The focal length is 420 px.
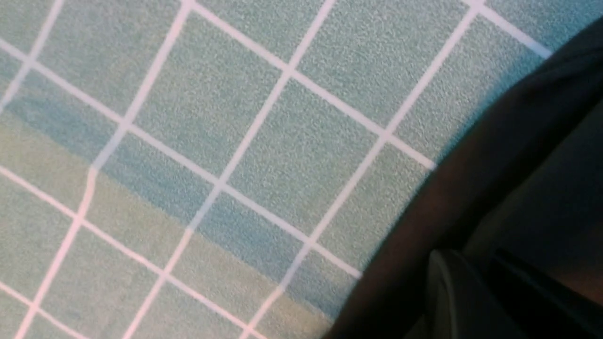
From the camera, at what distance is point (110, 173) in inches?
6.00

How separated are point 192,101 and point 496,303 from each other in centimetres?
10.4

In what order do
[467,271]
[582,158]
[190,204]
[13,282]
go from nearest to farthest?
1. [467,271]
2. [582,158]
3. [190,204]
4. [13,282]

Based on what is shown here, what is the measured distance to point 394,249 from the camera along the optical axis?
0.14 m

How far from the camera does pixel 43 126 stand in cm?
15.1

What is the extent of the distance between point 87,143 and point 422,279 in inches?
4.88

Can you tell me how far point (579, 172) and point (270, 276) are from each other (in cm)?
10.3

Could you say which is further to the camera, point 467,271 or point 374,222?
point 374,222

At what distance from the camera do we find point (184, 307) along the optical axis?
15.9 cm

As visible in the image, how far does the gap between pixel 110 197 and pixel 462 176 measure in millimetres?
121

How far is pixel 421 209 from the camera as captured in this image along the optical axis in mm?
136

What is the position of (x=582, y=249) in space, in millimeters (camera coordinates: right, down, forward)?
(86, 23, 131)

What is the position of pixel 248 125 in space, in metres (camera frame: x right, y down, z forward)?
(-0.017, -0.016, 0.137)

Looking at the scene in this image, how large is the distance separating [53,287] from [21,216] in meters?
0.03

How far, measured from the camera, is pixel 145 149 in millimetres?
146

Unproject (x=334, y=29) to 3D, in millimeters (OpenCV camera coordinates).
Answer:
(9, -43, 127)

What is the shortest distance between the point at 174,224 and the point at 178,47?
0.197ft

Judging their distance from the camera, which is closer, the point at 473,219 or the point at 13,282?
the point at 473,219

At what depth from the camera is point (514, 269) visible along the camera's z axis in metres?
0.10

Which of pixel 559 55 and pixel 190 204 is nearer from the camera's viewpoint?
pixel 559 55

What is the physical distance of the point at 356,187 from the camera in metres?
0.14

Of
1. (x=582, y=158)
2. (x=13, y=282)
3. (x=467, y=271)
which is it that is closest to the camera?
(x=467, y=271)

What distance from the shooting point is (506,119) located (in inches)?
4.98
